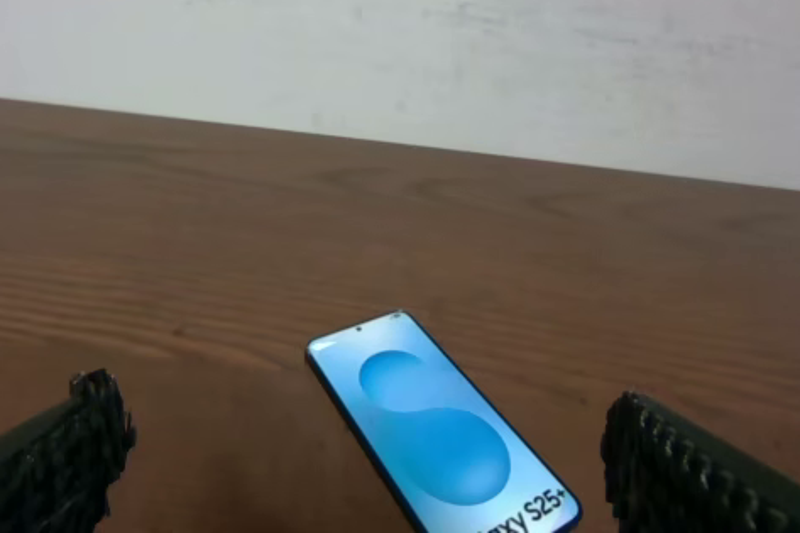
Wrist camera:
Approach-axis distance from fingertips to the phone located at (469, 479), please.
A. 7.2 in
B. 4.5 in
B.
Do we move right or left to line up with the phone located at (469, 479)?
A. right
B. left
A.
